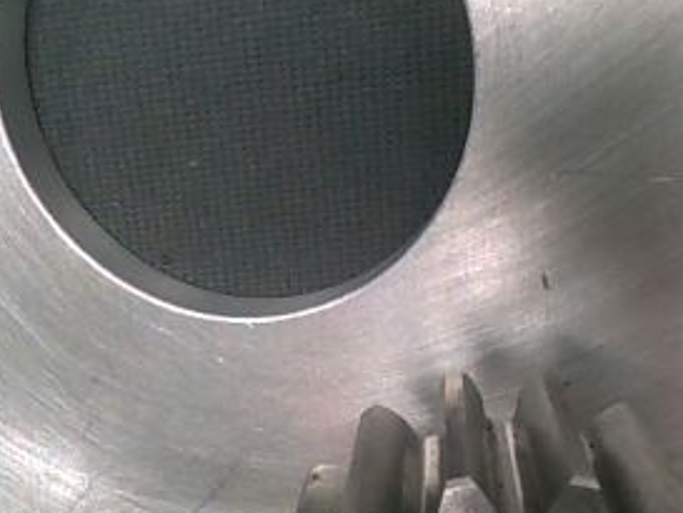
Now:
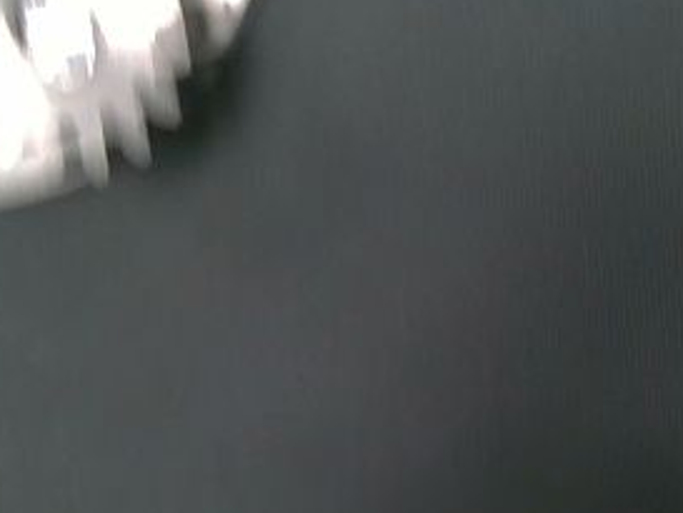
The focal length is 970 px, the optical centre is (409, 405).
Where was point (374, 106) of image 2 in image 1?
out of view
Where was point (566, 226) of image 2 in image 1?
out of view
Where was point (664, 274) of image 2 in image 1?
out of view
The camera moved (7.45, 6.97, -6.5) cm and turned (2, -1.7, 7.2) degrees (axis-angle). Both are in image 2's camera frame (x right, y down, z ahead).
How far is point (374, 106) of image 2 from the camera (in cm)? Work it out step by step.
Same point in image 1: out of view, so can't triangulate
Estimated depth ~ 18.1 cm
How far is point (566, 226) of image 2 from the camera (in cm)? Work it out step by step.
Same point in image 1: out of view, so can't triangulate
Estimated depth ~ 18.6 cm
